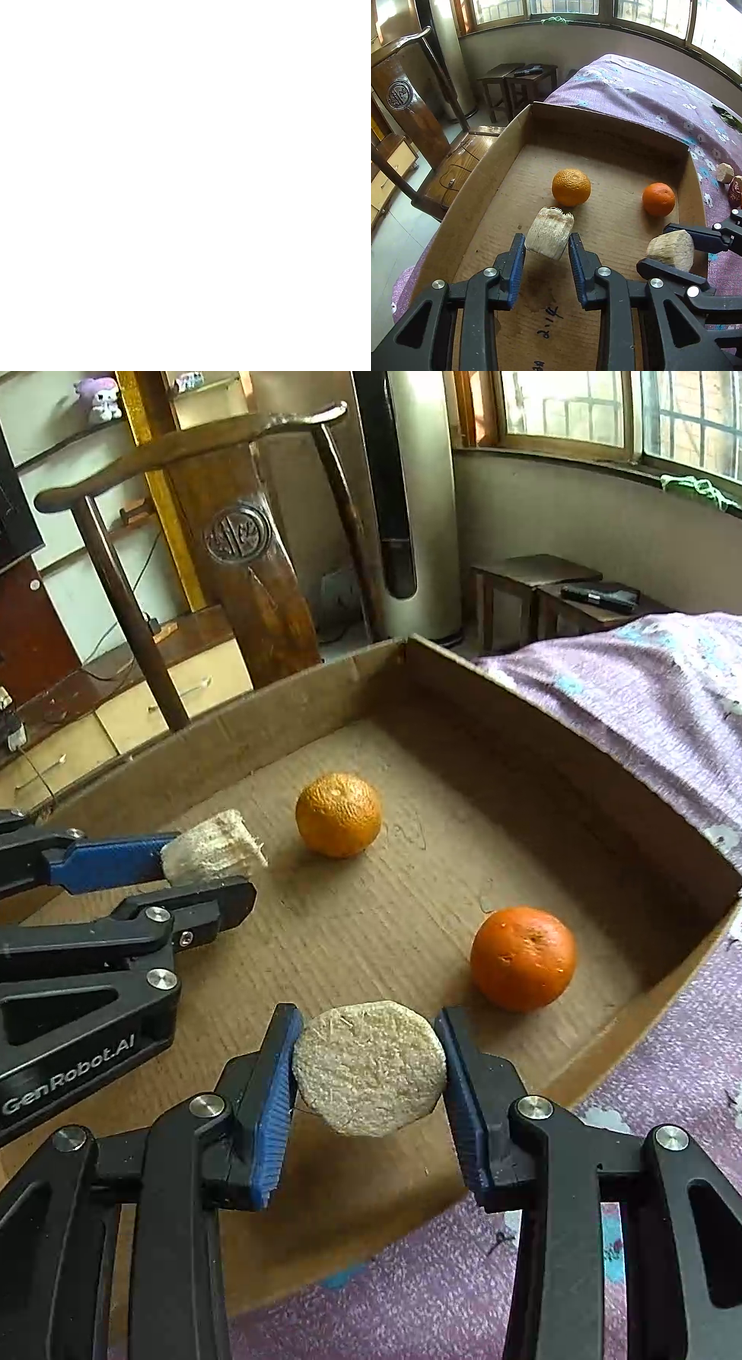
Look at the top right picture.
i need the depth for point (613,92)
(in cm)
29.0

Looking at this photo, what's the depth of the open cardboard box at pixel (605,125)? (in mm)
189

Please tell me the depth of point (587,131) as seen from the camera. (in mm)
200

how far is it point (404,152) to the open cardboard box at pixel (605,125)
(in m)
1.508

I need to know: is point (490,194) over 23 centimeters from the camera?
no

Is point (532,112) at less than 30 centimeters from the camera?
yes

